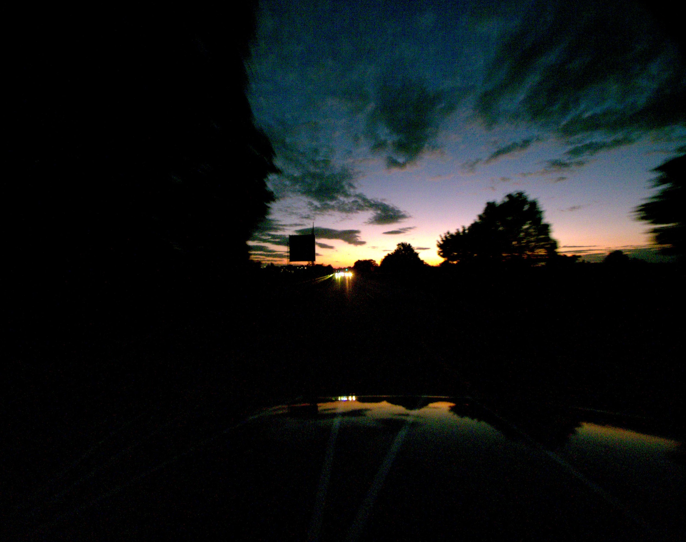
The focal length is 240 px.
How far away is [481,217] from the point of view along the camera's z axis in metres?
32.2

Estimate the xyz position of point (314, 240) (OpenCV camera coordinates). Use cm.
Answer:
(-418, -464, 3336)

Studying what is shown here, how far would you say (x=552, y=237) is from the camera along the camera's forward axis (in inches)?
1193

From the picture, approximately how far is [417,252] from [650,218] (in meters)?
63.4

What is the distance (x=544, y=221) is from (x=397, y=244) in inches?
2025

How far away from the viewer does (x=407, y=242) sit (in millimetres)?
79258

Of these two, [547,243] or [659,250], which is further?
[547,243]

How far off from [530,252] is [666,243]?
12846 mm

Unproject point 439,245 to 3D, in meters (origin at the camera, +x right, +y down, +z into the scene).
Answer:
(17.40, -5.12, 43.80)

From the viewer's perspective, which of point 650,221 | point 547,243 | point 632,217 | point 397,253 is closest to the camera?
point 650,221

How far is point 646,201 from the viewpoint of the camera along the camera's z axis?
14808 mm

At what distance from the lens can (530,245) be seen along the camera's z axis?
90.6 feet

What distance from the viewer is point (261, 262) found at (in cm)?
1588

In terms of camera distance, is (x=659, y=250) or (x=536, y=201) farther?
(x=536, y=201)

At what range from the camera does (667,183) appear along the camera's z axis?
15.9 m

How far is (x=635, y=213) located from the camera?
15833 mm

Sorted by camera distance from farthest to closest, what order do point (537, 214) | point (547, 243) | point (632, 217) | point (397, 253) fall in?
1. point (397, 253)
2. point (547, 243)
3. point (537, 214)
4. point (632, 217)

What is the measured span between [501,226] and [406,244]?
48649 millimetres

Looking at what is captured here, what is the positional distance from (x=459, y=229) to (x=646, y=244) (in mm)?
23695

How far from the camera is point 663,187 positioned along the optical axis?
15963 millimetres

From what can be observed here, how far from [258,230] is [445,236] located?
3693 centimetres

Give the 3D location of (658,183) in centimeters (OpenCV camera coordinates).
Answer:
(2124, -606, 1627)

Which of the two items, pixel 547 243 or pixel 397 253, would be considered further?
pixel 397 253
